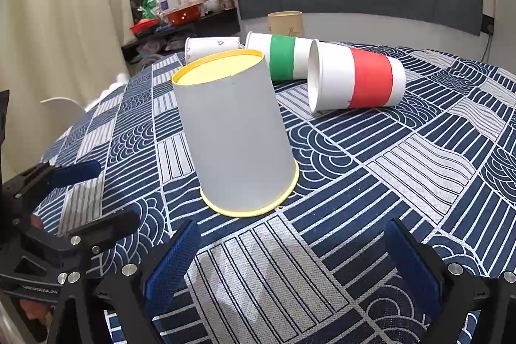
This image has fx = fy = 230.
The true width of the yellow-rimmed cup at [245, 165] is 5.7 centimeters.
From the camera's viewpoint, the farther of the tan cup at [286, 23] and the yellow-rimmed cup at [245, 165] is the tan cup.
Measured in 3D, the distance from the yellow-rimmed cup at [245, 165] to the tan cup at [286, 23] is 24.9 centimeters.
